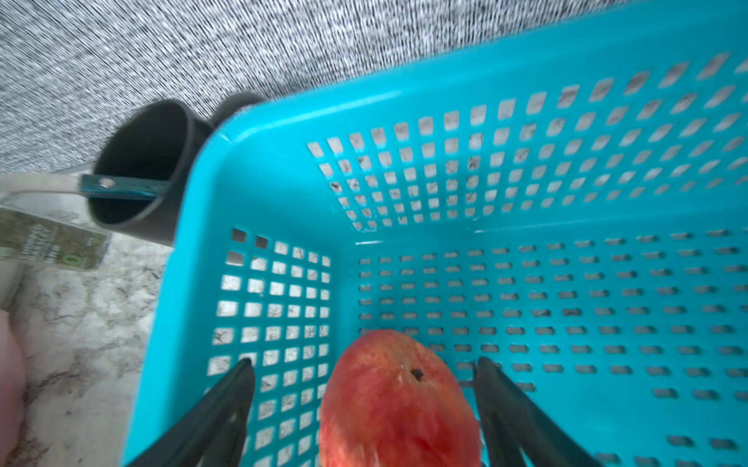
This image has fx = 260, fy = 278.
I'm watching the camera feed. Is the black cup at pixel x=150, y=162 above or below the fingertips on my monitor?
above
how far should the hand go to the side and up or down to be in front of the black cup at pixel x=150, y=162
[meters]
left: 0.150, then up: 0.044
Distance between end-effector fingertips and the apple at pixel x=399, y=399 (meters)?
0.016
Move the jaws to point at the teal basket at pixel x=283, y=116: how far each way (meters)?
left: 0.036, then up: 0.077
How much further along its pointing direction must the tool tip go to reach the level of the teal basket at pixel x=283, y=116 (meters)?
0.058
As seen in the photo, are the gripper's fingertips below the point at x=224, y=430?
no
